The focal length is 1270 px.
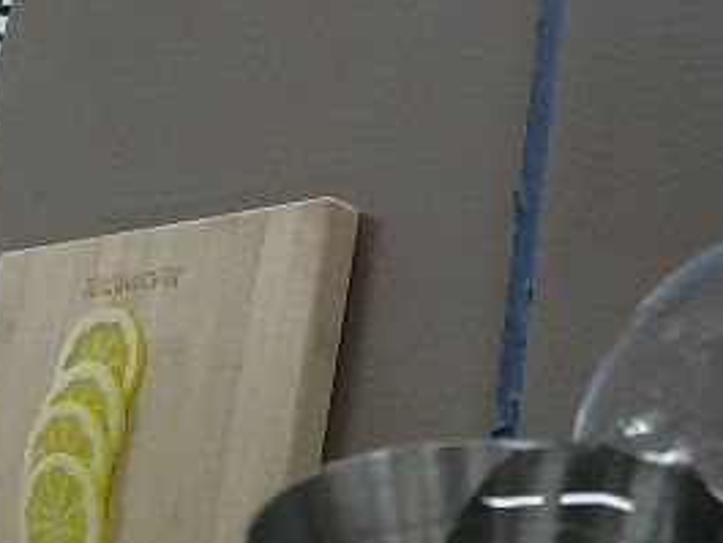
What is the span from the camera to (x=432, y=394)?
1.493 feet

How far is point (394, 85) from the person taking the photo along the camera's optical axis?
52.0 centimetres

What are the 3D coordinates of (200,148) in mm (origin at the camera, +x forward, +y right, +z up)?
(597, -75, 57)

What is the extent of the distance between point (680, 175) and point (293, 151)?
19.3 centimetres

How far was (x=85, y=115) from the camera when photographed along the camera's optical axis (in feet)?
2.219

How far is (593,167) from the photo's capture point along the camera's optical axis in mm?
438

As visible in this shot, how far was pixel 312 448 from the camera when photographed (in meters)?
0.476

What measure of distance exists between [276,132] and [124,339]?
113 millimetres

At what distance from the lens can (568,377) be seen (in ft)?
1.370

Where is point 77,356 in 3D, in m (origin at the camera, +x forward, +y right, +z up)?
(0.575, -0.128, -0.038)

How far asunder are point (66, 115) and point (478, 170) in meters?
0.299

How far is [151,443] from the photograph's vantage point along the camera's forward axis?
528 millimetres

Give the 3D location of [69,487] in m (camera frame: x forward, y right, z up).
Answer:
(0.539, -0.124, -0.091)

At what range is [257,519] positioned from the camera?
202mm

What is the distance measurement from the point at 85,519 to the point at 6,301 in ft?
0.510

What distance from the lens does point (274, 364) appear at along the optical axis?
1.615 feet
